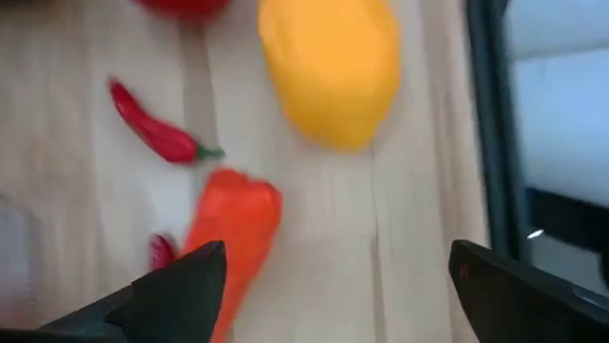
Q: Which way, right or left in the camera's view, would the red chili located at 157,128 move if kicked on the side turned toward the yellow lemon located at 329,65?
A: left
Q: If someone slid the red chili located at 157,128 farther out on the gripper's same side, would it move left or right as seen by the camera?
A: left
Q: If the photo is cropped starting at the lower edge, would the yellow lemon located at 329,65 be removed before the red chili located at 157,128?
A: no
